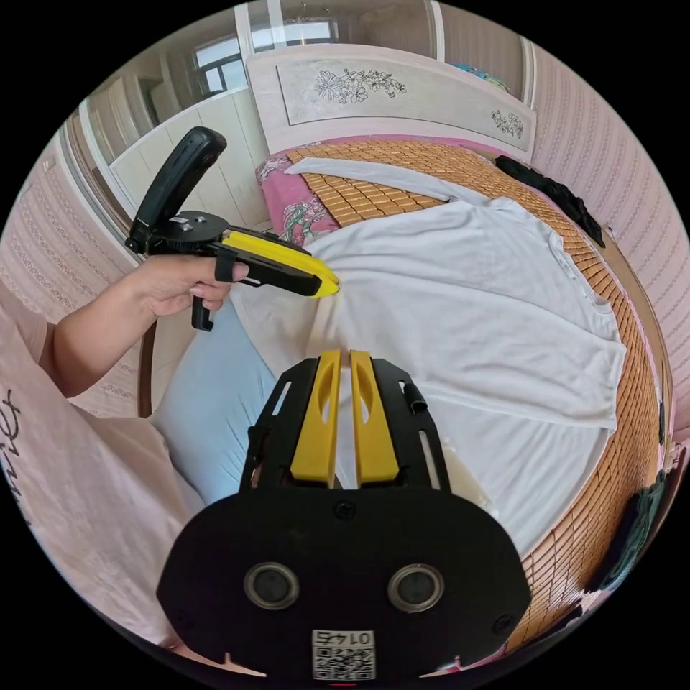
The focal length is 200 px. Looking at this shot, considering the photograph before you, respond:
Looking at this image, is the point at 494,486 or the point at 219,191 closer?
the point at 494,486

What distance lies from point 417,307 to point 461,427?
5.00 inches

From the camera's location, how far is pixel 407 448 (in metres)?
0.064

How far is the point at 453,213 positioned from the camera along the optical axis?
0.889 feet

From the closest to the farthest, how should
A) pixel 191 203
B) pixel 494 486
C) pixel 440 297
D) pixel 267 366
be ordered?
1. pixel 494 486
2. pixel 440 297
3. pixel 267 366
4. pixel 191 203

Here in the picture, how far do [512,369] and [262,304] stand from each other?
0.311 meters

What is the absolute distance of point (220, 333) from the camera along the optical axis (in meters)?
0.241

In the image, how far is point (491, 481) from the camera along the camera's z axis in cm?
13.2

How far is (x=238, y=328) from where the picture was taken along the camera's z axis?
9.66 inches

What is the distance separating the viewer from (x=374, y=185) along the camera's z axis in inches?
13.31

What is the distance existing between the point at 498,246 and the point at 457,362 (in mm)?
227

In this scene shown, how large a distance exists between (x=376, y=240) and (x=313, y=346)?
0.168 metres

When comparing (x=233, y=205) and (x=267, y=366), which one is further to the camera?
(x=233, y=205)

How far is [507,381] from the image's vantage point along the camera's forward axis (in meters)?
0.164

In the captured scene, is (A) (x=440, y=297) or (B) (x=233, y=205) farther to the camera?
(B) (x=233, y=205)

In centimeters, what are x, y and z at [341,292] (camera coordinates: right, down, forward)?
(-0.5, -6.8, 22.8)

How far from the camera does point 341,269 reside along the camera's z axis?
0.787 ft

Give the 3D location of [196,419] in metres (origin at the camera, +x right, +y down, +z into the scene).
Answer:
(-0.200, 0.091, 0.218)

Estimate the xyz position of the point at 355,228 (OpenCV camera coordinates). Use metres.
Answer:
(0.013, -0.174, 0.257)

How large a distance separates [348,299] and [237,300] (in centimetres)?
15.9

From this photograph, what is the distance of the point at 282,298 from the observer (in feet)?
0.854

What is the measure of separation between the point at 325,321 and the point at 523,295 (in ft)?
0.837

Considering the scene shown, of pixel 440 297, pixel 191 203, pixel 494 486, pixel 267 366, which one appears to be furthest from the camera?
pixel 191 203
